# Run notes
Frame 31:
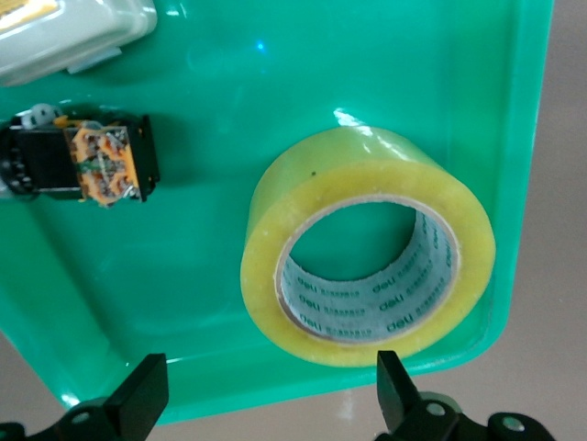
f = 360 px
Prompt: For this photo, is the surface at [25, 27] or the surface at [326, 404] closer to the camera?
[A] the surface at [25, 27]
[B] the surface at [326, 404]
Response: A

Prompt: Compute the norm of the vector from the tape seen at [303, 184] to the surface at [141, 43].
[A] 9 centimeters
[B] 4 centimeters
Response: A

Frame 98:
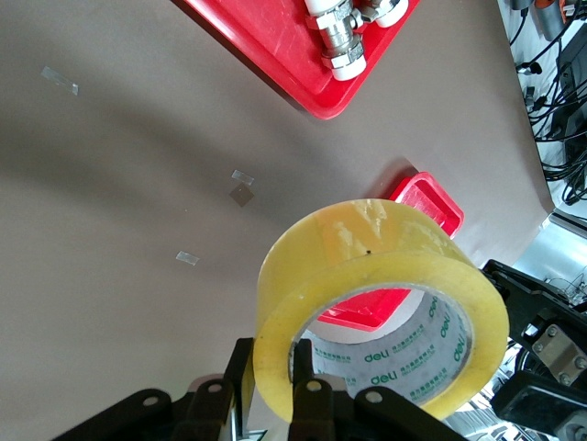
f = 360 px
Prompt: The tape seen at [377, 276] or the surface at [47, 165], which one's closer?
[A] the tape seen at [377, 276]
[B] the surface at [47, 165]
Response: A

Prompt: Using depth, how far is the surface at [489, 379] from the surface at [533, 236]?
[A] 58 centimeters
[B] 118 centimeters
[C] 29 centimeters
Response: B

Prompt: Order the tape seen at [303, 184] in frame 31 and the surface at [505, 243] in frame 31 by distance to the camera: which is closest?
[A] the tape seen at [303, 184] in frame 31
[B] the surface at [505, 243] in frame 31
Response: A

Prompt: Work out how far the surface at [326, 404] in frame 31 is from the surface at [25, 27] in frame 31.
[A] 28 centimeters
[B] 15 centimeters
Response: A

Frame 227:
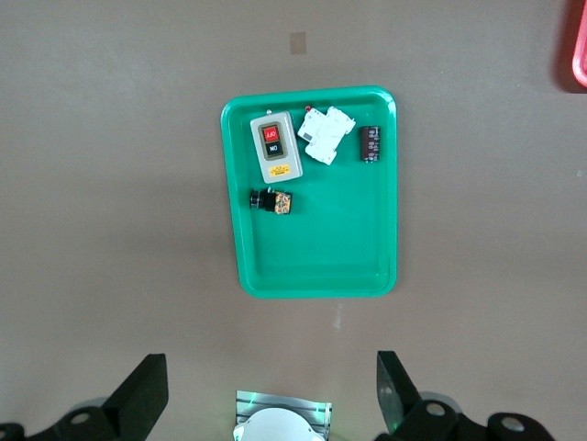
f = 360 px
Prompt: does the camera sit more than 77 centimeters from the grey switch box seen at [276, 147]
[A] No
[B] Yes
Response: A

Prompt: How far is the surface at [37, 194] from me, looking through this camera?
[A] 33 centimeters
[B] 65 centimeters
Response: B

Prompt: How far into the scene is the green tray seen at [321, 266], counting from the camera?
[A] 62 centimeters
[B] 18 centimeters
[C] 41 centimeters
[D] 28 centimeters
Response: A

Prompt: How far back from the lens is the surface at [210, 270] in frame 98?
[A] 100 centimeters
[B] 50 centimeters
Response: B

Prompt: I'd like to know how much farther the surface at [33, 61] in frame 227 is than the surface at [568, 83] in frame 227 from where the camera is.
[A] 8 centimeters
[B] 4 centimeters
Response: A

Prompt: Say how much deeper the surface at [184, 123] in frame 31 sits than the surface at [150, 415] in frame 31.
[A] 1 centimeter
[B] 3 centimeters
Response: B

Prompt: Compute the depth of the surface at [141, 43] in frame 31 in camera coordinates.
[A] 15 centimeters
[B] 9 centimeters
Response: A

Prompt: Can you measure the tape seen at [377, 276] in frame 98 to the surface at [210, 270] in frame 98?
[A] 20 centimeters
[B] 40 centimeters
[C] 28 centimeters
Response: B

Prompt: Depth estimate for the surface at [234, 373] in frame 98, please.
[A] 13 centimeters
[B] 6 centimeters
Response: A

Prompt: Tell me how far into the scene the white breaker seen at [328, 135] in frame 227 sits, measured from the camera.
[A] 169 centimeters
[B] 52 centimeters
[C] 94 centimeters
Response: B

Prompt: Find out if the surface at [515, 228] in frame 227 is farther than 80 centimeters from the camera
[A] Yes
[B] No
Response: B

